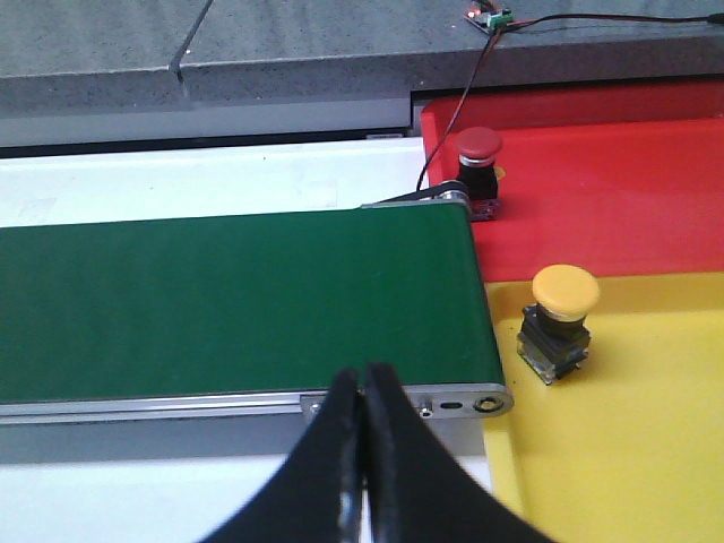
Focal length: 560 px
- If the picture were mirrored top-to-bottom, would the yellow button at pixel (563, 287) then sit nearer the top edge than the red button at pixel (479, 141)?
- yes
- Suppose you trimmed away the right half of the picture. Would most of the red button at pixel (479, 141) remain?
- no
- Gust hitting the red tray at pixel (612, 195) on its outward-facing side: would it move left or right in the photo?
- left
